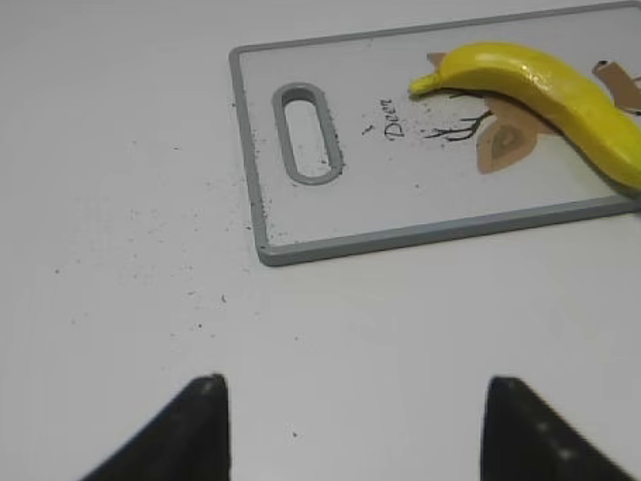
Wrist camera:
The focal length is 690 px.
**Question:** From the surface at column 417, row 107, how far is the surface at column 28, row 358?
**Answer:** 12.2 inches.

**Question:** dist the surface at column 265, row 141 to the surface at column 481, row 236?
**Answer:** 6.5 inches.

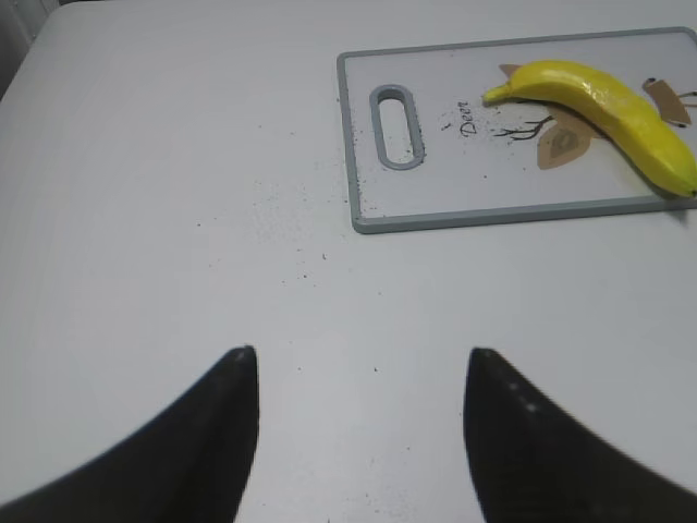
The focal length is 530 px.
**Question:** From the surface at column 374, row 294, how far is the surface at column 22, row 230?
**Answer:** 11.2 inches.

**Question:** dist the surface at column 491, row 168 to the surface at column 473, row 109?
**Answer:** 2.9 inches.

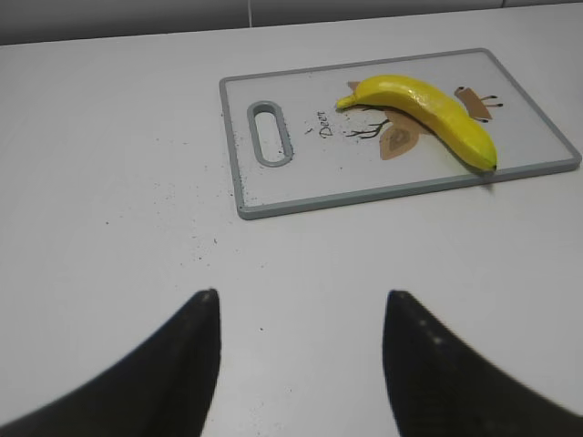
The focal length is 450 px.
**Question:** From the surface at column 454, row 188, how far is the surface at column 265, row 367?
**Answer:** 10.1 inches.

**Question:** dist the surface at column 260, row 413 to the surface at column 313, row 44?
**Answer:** 19.0 inches.

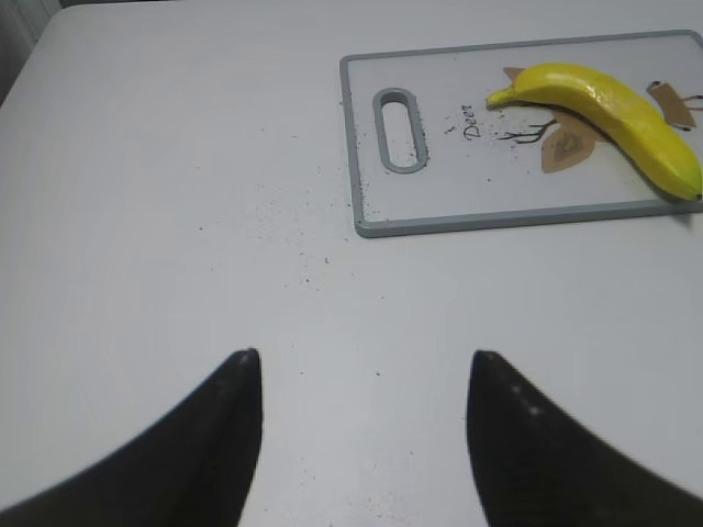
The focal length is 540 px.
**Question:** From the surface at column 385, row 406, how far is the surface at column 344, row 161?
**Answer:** 8.5 inches.

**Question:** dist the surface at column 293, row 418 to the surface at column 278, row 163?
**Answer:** 8.8 inches.

